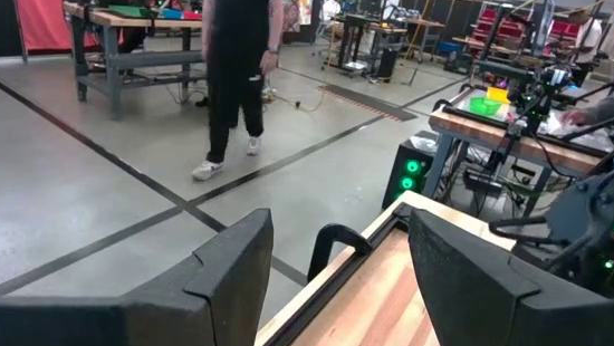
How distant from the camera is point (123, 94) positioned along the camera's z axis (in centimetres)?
380.4

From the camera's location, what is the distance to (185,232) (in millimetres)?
2001

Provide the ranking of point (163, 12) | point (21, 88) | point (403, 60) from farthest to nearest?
point (403, 60) → point (21, 88) → point (163, 12)

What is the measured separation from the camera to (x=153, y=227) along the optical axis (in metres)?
2.00

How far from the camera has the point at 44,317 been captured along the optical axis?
3.5 cm

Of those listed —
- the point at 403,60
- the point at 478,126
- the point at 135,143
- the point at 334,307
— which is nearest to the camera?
the point at 334,307

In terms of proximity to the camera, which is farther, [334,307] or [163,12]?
[163,12]

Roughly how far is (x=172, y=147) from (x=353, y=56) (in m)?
4.13

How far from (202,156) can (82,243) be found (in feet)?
3.93

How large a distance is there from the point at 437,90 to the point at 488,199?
3.56 metres

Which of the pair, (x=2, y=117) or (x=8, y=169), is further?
(x=2, y=117)

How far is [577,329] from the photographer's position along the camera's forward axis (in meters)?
0.05

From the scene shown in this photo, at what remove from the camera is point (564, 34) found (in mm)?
4417

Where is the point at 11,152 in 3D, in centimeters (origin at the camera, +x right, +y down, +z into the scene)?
(-201.7, -14.1, 246.6)

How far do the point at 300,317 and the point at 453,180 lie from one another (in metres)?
2.36

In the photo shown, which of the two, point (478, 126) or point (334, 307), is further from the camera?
point (478, 126)

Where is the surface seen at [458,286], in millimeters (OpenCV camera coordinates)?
(32, 24, 77)

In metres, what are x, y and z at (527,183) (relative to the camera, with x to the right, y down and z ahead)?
(1.611, 0.078, 2.605)

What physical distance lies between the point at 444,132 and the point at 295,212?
1.09 metres

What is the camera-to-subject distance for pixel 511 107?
1.78 metres

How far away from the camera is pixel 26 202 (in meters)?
2.02

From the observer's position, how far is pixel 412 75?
630.9cm

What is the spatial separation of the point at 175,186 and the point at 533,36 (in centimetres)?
289.7
